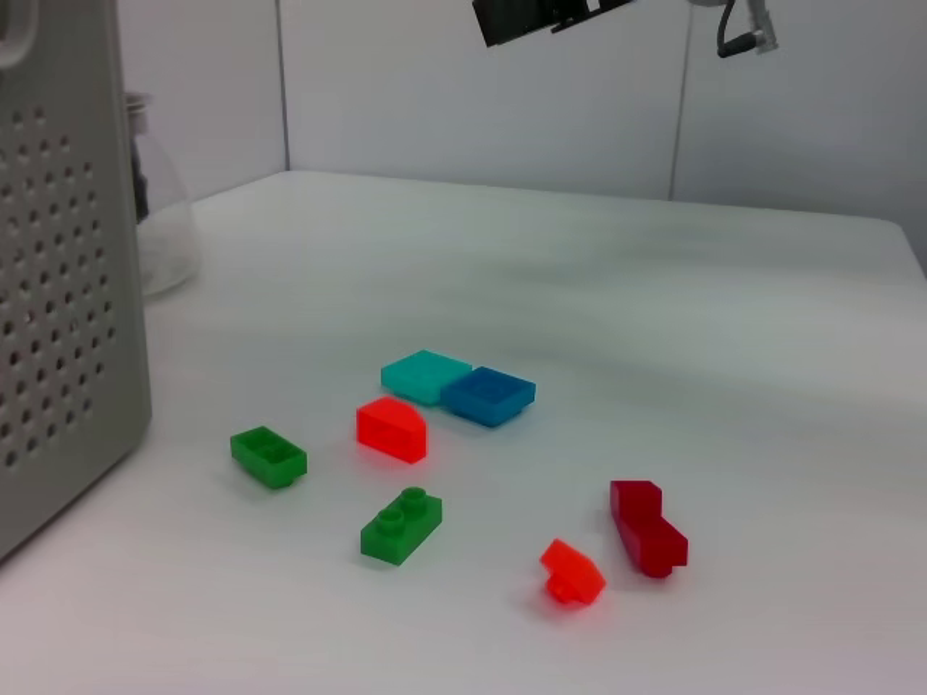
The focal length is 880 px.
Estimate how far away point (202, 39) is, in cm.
75.3
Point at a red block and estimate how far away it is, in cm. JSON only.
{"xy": [391, 426], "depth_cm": 36.0}
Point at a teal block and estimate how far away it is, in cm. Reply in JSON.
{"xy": [420, 375], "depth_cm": 41.0}
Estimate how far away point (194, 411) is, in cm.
40.0
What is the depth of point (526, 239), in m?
0.682
